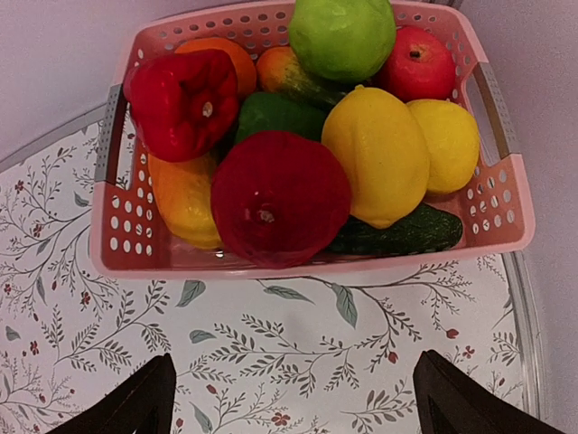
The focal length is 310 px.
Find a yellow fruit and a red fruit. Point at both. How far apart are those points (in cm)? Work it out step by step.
Yellow fruit: at (372, 133), depth ≈ 15.3 cm
Red fruit: at (282, 190), depth ≈ 12.9 cm
Gap in the image plane ≈ 5.6 cm
Depth gap = 15.3 − 12.9 = 2.4 cm
Total distance = √(gap in the image plane² + depth gap²) = √(5.6² + 2.4²) = 6.1 cm
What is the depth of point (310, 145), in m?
0.143
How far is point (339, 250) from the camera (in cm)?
21.9
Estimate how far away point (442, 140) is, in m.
0.181
